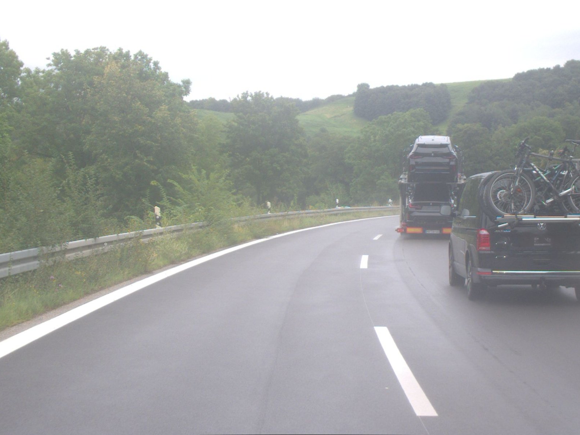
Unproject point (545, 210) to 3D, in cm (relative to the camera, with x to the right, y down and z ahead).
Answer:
(332, -9, 1613)

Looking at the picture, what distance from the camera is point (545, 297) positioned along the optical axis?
16339mm

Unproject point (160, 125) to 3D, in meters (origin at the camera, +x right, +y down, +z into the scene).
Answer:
(-5.76, -4.08, 55.26)

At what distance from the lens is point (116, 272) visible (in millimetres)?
20685

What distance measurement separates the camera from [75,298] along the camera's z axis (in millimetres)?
16995

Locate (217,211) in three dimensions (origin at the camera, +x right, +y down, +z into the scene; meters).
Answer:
(-2.18, -0.16, 37.46)

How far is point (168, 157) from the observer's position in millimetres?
55298

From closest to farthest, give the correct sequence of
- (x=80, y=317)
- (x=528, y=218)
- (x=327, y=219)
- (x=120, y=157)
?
(x=80, y=317), (x=528, y=218), (x=120, y=157), (x=327, y=219)

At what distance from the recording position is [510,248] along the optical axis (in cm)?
1666

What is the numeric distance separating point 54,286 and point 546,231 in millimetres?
6640

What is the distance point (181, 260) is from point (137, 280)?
6.33 m

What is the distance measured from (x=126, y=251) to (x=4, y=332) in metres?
9.37

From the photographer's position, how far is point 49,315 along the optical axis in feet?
49.2

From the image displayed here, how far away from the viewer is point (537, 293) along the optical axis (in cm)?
1639

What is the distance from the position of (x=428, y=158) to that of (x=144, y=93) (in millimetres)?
17551

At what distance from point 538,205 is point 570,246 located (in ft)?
2.40

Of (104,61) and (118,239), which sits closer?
(118,239)

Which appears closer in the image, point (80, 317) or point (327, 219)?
point (80, 317)

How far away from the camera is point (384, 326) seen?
14079mm

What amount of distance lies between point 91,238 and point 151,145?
34037mm

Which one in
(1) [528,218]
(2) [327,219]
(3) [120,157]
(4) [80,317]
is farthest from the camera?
(2) [327,219]

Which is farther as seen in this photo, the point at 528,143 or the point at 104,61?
the point at 104,61

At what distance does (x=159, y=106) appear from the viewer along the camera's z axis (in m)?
55.2
